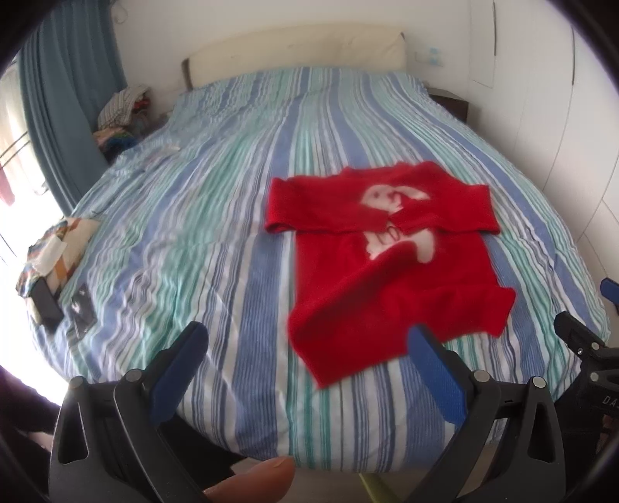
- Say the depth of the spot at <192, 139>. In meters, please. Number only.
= 0.869
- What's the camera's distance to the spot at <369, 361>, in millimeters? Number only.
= 252
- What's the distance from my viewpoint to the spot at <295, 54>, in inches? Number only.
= 46.9
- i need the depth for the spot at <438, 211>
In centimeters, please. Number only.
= 40.0
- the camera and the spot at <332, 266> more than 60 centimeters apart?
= nope
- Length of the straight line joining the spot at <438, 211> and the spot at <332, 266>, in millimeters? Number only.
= 240
